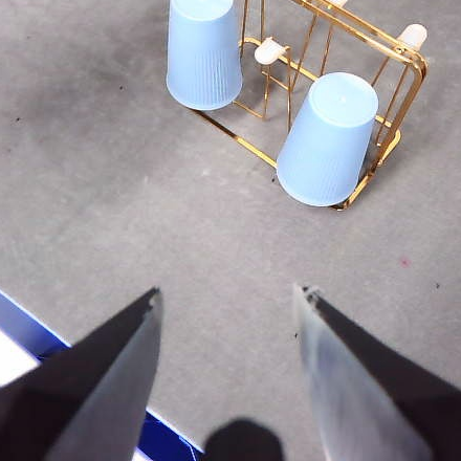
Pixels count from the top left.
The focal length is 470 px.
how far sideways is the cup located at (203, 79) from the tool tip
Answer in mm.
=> 31 mm to the left, roughly.
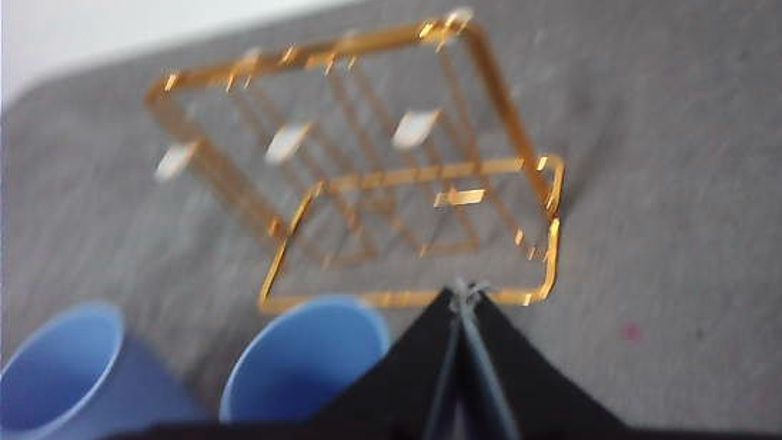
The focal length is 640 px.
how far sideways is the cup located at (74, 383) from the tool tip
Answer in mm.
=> 236 mm to the left, roughly.
